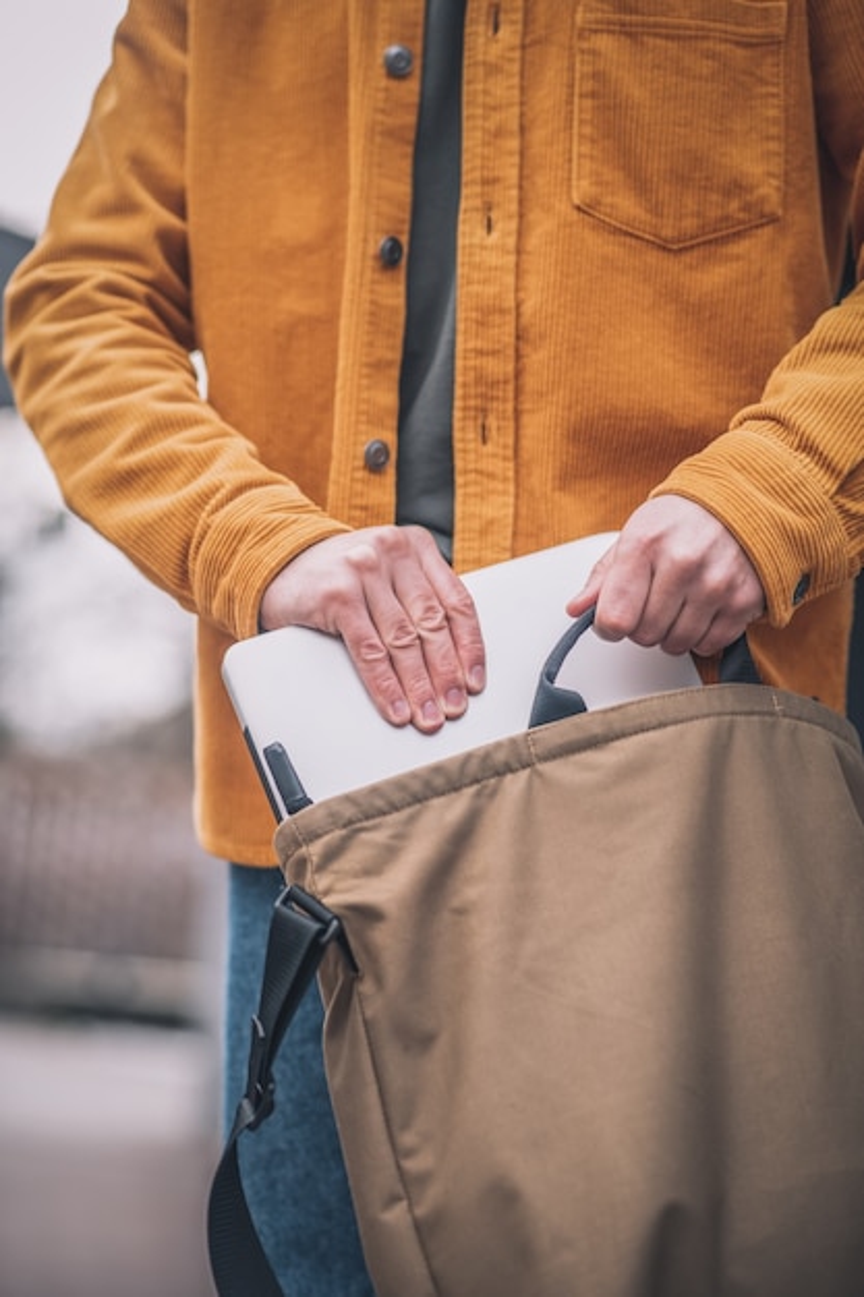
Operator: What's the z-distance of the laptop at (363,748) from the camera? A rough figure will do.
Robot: 1128 mm.
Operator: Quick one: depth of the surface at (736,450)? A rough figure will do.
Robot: 1155 mm.
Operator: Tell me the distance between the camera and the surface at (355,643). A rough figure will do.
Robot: 1150 mm.
